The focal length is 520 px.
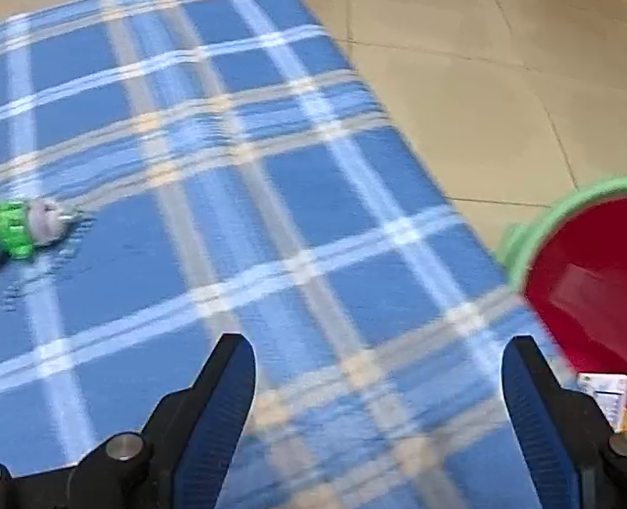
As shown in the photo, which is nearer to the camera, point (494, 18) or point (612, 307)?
point (612, 307)

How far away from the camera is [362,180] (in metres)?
0.236

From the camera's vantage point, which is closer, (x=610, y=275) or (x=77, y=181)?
(x=77, y=181)

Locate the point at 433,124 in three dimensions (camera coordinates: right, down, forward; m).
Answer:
(0.262, -0.286, 1.098)

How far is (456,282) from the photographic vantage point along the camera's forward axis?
0.209 metres

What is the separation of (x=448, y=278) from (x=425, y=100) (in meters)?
1.024

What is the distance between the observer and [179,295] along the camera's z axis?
0.644 feet

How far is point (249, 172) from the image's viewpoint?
0.233 m

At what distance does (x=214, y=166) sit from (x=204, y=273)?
0.185ft

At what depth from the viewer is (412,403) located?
0.179m

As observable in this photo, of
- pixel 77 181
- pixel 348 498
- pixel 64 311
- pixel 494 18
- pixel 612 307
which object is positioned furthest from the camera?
pixel 494 18

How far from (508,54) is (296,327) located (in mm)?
1374

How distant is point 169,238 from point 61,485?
0.143 metres

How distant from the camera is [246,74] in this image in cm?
27.3

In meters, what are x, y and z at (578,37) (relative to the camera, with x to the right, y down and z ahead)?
(0.858, -0.710, 1.428)

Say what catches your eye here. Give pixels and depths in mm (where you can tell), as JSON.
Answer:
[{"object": "blue plaid tablecloth", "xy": [256, 177], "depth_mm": 232}, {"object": "small green toy", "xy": [17, 227], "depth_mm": 187}, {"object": "box", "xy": [605, 391]}]

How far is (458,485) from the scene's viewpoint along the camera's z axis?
16.3 cm

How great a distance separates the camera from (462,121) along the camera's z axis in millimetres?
1116
